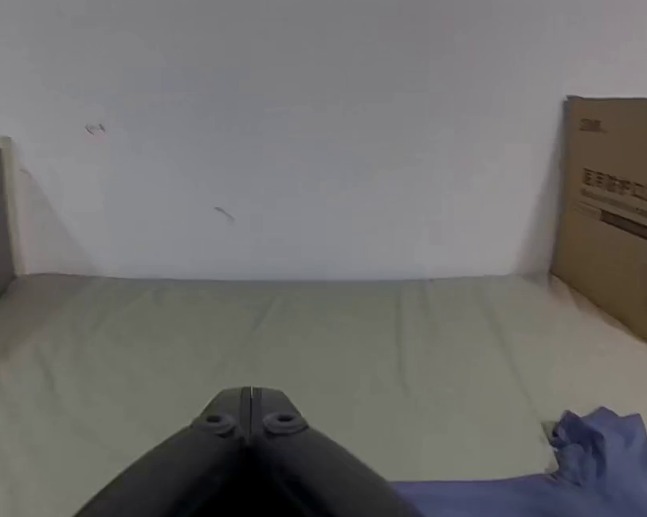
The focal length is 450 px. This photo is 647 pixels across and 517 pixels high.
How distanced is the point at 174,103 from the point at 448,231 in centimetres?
77.5

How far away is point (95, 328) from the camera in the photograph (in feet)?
2.692

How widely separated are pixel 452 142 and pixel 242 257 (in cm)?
61.4

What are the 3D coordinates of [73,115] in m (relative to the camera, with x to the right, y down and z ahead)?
(-0.630, -0.354, 0.983)

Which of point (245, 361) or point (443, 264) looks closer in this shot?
point (245, 361)

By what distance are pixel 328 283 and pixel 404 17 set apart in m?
0.690

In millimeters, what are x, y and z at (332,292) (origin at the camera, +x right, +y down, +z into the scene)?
(23, 82, 1077)

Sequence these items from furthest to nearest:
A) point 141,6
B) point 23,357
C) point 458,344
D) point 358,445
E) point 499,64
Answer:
point 499,64 > point 141,6 > point 458,344 > point 23,357 > point 358,445

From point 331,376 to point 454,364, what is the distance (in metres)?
0.218

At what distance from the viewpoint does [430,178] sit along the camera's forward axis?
1.129 m

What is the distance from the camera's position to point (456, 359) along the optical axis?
0.788 metres

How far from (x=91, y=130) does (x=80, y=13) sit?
309 mm

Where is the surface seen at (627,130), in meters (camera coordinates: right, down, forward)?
(0.716, -0.264, 0.880)

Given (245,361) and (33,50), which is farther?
(33,50)

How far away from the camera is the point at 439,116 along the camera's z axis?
1082 mm

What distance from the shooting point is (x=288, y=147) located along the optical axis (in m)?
1.068

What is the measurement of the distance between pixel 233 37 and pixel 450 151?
61.2cm

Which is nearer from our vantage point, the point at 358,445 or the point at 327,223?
the point at 358,445

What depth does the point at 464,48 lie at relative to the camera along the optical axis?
1.033 m

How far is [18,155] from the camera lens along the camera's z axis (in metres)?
0.993

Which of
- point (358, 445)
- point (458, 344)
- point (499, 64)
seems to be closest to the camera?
point (358, 445)

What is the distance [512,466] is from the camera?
525 millimetres

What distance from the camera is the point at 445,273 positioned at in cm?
121.5
